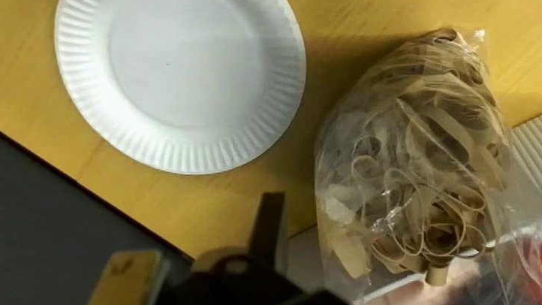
Operator: Order the spot at (434, 269) and the spot at (227, 28) by distance to the camera: which is closest? Answer in a sentence.
Robot: That would be the spot at (434, 269).
Operator: which one is more distant the spot at (501, 57) or the spot at (380, 95)
Tell me briefly.
Robot: The spot at (501, 57), I'd say.
Operator: Answer this for the image: the spot at (528, 131) closer to the camera than the spot at (416, 98)? Reply YES or NO.
Robot: NO.
Operator: Estimate how far from the lens the spot at (55, 206) is. Measure in cm. Round it. Tell me briefly.
Robot: 61 cm from the camera.
